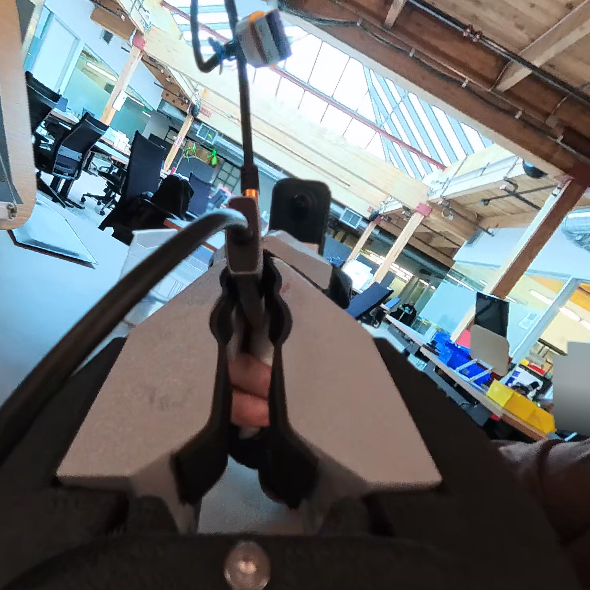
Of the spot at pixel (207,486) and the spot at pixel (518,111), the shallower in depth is the spot at pixel (207,486).
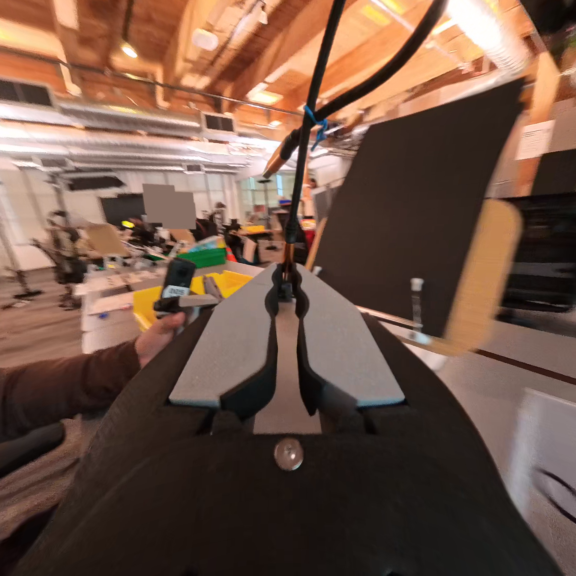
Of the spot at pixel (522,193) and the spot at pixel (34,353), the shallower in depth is the spot at pixel (34,353).
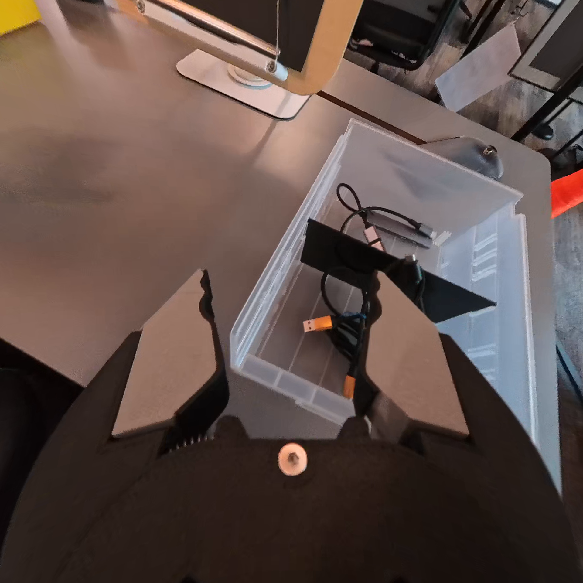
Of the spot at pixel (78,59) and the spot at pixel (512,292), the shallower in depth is the spot at pixel (512,292).
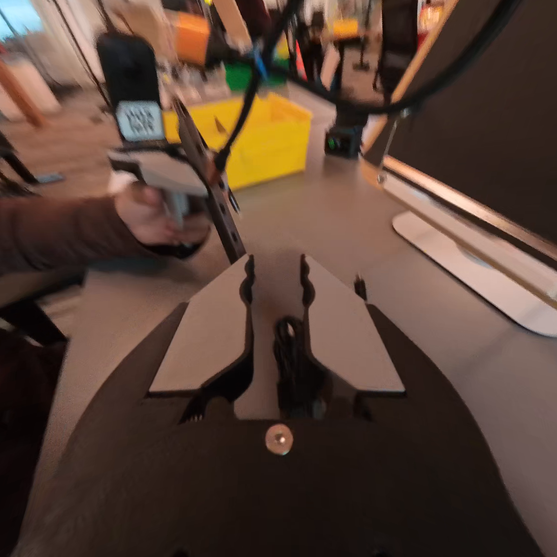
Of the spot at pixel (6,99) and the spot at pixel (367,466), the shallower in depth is the spot at pixel (367,466).
